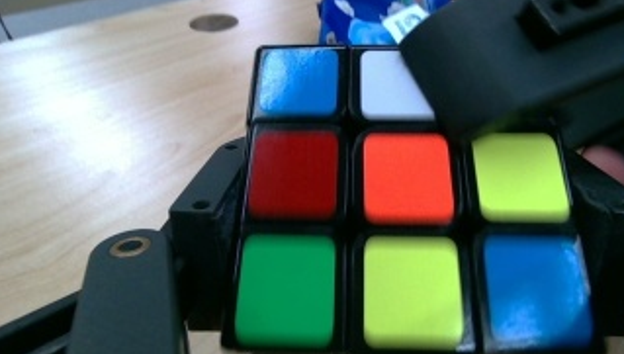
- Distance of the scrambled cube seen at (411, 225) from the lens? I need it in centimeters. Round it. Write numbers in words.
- Seven centimetres.
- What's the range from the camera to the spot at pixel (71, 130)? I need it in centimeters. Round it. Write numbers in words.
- Twenty-nine centimetres.
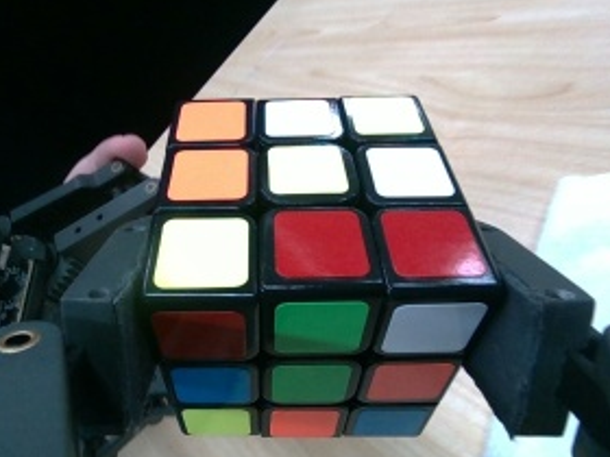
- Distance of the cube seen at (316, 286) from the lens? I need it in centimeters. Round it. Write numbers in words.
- Eight centimetres.
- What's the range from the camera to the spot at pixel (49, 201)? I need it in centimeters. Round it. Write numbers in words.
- Eighteen centimetres.
